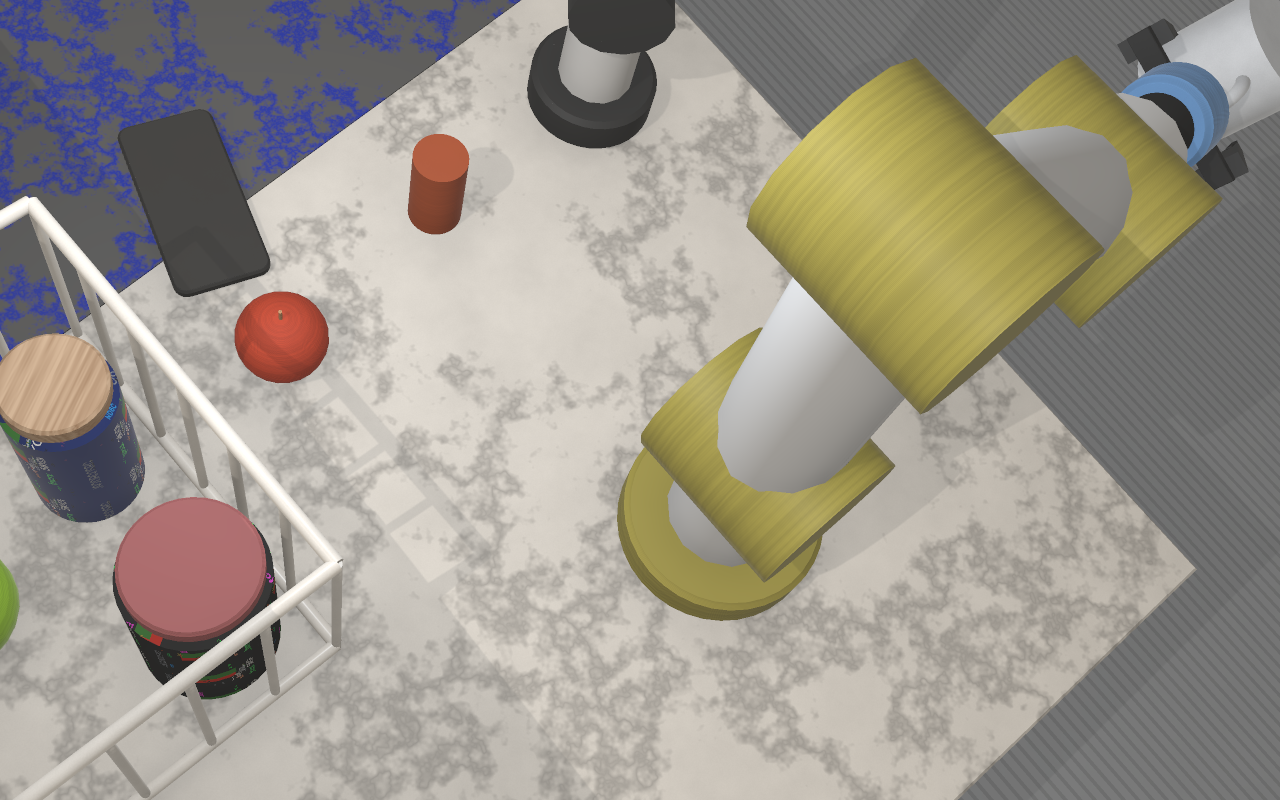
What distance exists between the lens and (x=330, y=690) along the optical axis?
951 millimetres

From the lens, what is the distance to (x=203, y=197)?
106.1cm

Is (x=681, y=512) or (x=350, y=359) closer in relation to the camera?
(x=681, y=512)

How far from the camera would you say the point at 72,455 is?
0.853 m

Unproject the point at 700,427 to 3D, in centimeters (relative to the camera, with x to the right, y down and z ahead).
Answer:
(3.6, 1.6, 87.9)

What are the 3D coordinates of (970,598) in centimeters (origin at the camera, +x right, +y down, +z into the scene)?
(23.8, 14.3, 106.1)

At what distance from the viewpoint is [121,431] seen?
883 millimetres

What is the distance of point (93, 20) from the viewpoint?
1111 millimetres

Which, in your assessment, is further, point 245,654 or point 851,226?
point 245,654

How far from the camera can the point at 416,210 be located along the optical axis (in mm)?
1074

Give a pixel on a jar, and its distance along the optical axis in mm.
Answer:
(70, 427), 830 mm

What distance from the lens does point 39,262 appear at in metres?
1.027

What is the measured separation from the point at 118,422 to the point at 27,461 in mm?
58

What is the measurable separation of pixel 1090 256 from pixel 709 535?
0.399 meters

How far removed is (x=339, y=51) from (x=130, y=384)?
0.314 m

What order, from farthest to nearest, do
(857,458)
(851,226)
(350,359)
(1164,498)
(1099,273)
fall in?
(1164,498) > (350,359) > (857,458) > (1099,273) > (851,226)

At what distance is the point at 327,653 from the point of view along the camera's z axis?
95.0 centimetres

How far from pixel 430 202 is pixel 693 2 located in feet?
4.371
